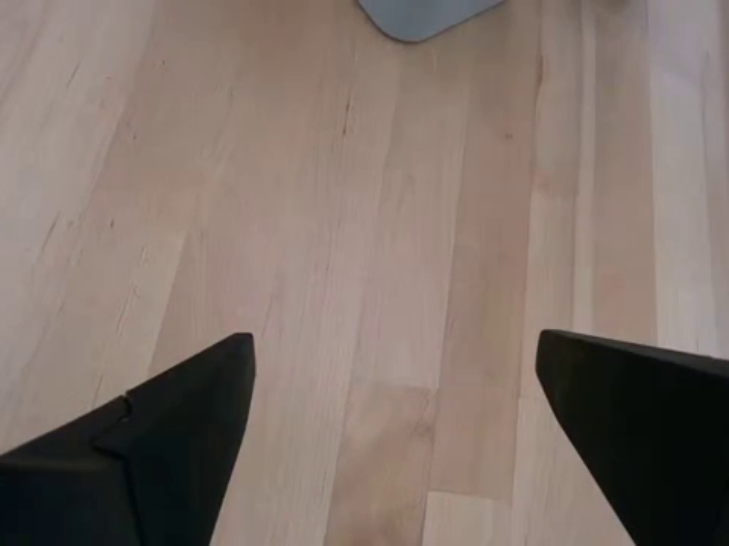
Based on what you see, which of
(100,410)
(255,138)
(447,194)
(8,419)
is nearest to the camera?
(100,410)

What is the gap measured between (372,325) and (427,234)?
0.204 ft

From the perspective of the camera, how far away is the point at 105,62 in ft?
0.825

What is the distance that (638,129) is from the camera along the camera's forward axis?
347 millimetres

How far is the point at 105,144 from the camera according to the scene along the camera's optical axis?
241mm

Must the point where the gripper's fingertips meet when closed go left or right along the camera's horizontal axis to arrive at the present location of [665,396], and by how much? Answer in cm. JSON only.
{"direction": "right", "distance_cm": 3.5}

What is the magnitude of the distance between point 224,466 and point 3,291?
0.600 feet

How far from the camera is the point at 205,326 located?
9.13 inches

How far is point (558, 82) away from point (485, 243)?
13.8cm

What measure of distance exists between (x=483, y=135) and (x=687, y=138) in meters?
0.169

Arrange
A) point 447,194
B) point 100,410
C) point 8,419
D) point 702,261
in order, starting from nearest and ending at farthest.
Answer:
1. point 100,410
2. point 8,419
3. point 447,194
4. point 702,261

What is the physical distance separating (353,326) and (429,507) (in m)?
0.095

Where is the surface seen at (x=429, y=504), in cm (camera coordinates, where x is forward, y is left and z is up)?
(24.0, -3.1, -11.2)

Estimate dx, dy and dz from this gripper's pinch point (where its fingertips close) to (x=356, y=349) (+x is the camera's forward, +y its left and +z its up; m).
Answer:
(0.140, 0.013, -0.020)

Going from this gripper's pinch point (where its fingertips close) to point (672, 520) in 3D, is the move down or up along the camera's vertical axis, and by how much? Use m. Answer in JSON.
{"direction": "down", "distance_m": 0.017}

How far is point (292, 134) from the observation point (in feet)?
0.889

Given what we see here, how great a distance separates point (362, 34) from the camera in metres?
0.302

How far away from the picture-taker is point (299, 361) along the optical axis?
0.240m

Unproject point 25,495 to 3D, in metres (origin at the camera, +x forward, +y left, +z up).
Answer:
(0.044, 0.031, -0.020)

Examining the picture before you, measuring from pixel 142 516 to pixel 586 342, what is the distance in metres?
0.076

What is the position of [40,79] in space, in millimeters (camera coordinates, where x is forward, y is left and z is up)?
(240, 161, 96)

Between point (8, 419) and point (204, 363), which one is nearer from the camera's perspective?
point (204, 363)

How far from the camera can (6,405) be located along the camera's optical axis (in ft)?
0.659

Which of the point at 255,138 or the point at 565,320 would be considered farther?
the point at 565,320

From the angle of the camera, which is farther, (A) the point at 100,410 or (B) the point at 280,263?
(B) the point at 280,263

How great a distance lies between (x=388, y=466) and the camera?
23.9cm

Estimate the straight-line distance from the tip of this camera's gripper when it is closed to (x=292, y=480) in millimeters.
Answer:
145
